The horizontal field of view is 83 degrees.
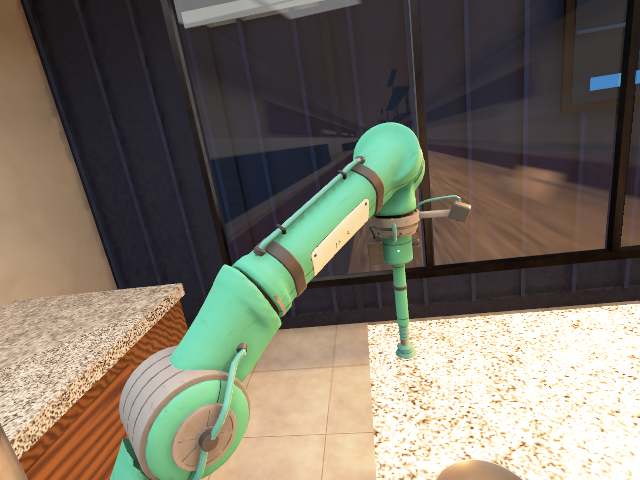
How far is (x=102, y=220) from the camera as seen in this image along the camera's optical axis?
3111 millimetres

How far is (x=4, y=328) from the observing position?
1.826 m

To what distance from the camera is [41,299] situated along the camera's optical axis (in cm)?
216.2

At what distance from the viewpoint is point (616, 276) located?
288.4cm

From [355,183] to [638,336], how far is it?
1156mm

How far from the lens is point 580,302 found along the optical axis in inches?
114.34

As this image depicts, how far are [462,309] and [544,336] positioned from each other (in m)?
1.963

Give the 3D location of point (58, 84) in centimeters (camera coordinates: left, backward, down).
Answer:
(202.2, -280.7, -120.2)

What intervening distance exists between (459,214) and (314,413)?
205.8 cm

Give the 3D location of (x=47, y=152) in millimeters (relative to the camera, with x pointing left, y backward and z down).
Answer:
(2078, -2769, -667)

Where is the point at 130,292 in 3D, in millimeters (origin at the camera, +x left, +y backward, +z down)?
(1072, -2054, 297)

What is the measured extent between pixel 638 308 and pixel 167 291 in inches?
80.50

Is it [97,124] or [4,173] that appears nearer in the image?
[4,173]

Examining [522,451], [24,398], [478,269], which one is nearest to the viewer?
[522,451]

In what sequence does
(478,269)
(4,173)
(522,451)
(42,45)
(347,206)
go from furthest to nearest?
(42,45) → (4,173) → (478,269) → (522,451) → (347,206)

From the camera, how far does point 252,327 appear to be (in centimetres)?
35.7

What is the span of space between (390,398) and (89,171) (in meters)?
3.116

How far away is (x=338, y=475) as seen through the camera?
5.901 feet

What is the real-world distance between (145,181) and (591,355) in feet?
10.128

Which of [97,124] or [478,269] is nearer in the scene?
[478,269]

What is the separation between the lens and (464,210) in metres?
0.484

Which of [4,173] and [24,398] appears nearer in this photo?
[24,398]

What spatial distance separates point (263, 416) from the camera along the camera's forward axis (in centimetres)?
225.6
